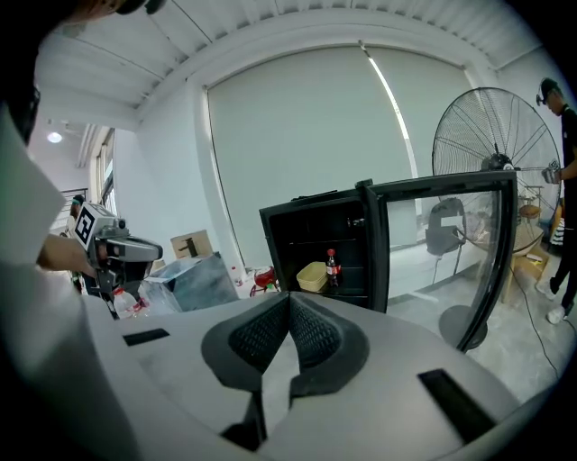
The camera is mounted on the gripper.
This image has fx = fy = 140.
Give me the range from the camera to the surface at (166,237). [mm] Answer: 1288 millimetres
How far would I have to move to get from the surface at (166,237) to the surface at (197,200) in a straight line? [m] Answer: 0.744 metres
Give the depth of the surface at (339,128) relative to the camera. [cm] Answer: 98.5 centimetres
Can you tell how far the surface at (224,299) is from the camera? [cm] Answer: 103.9 centimetres
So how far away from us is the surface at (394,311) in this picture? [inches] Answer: 35.5 inches
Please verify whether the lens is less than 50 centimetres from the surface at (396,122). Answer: No
